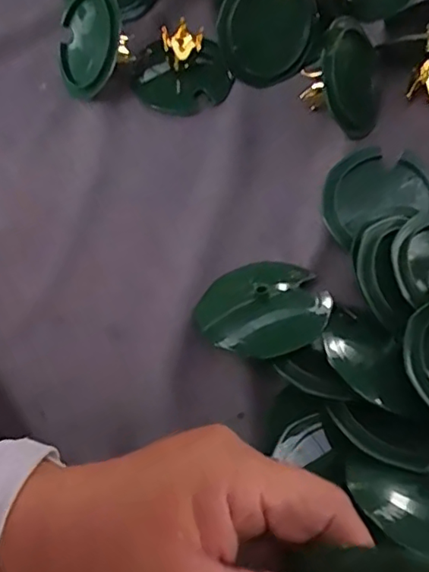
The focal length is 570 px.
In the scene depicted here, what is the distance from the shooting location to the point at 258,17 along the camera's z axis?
41.2 centimetres

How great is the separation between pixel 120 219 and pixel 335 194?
0.141m

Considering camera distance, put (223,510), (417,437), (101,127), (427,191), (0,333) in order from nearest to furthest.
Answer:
(223,510)
(417,437)
(0,333)
(427,191)
(101,127)

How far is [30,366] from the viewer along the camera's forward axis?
0.335m

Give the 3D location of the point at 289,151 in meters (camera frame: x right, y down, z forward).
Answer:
(0.052, -0.093, 0.402)

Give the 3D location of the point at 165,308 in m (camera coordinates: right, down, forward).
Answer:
(-0.030, 0.014, 0.346)

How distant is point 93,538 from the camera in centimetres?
18.2

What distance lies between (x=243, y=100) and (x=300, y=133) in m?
0.054

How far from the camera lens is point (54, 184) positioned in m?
0.397

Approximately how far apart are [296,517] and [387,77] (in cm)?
34.8

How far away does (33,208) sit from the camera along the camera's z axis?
389mm

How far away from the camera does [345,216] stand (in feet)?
1.222

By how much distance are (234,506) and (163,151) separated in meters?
0.274

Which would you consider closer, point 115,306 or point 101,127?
point 115,306

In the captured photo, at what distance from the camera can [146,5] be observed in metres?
0.485

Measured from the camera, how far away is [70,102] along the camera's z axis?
0.426 m

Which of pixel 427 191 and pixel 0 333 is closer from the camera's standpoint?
pixel 0 333

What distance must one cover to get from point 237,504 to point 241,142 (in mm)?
285

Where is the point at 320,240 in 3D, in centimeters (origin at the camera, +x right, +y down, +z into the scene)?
(6.8, -2.9, 37.2)

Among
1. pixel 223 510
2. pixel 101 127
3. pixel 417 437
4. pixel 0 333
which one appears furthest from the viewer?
pixel 101 127

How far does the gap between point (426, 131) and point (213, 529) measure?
0.335 m

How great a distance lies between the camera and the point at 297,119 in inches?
16.31

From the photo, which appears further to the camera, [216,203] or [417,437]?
[216,203]
